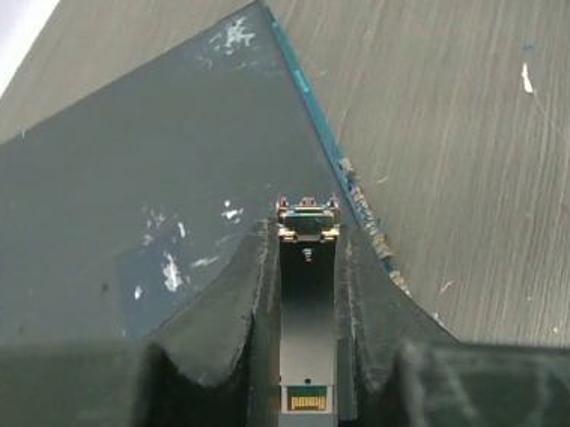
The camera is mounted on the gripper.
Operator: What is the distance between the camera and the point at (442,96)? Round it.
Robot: Approximately 48 centimeters.
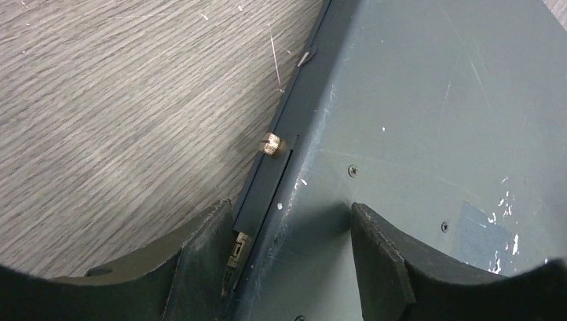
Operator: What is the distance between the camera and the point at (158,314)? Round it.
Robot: Approximately 7 centimeters.
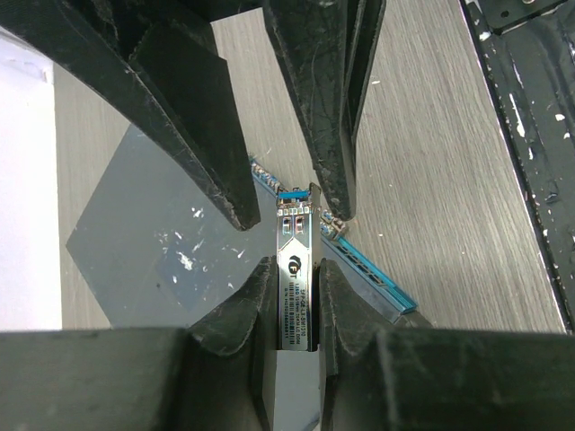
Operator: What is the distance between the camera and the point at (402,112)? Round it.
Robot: Approximately 38 centimeters.
